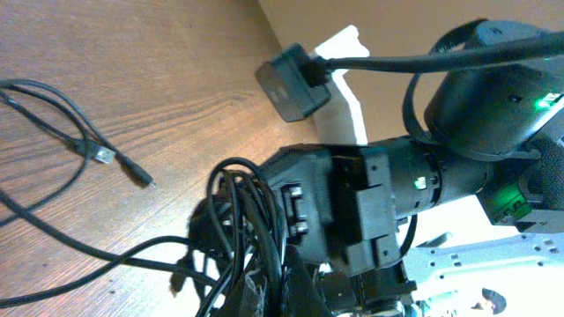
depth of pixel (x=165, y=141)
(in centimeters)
About 33.7 cm
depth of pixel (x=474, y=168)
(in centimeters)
About 19.0 cm
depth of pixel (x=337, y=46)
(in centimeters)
About 16.5 cm
